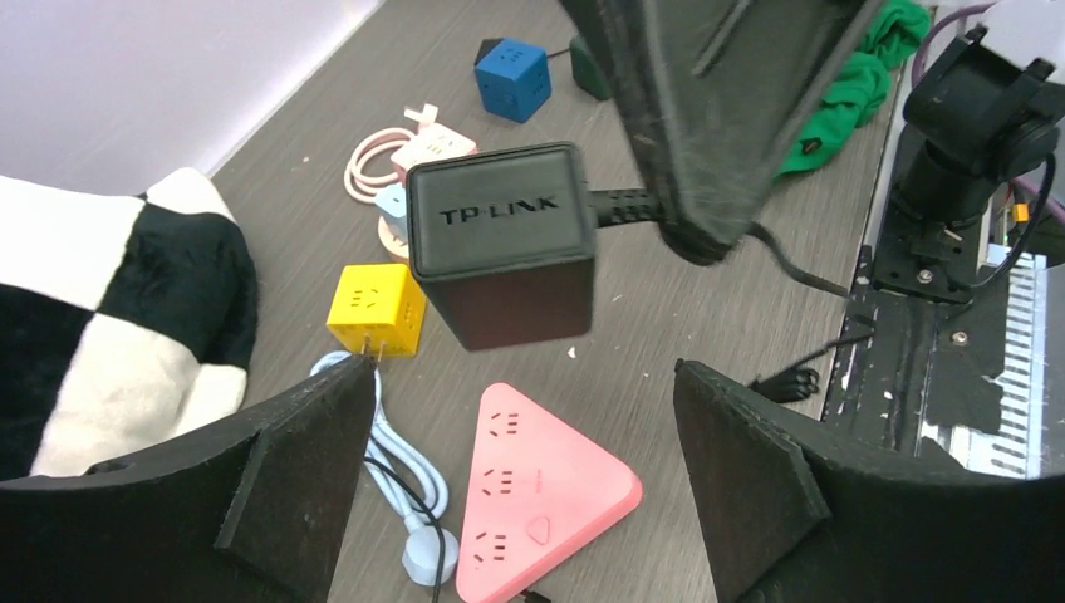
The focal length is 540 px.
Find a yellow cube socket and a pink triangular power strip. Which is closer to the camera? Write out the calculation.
Yellow cube socket: pixel (374, 319), depth ≈ 42.9 cm
Pink triangular power strip: pixel (553, 489), depth ≈ 35.6 cm
Comparison: 35.6 < 42.9
Closer: pink triangular power strip
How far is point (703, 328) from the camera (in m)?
0.445
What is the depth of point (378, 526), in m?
0.399
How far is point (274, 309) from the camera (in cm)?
52.8
